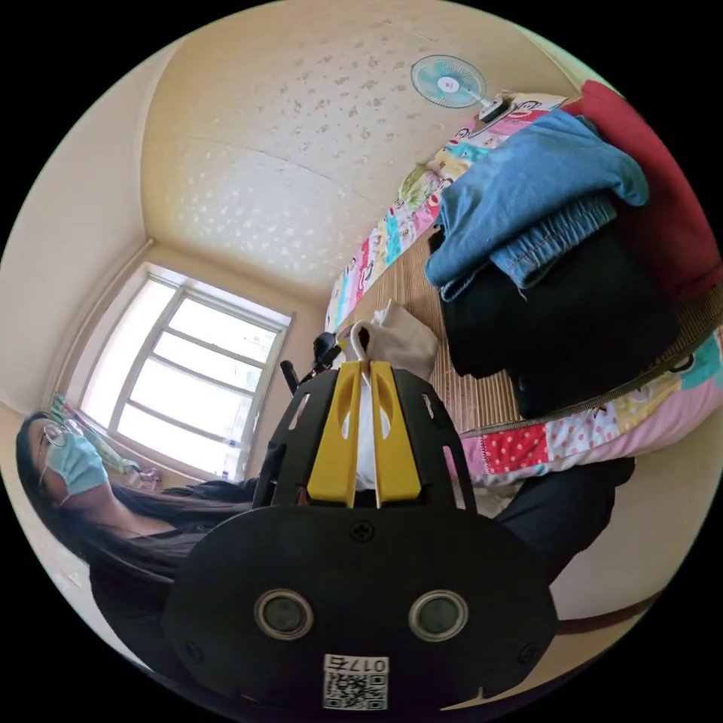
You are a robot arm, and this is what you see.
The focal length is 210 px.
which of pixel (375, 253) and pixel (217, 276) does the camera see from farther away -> pixel (217, 276)
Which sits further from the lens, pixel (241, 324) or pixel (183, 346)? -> pixel (241, 324)
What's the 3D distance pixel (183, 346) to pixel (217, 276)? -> about 2.6 feet
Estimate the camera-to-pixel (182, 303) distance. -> about 5.7 feet
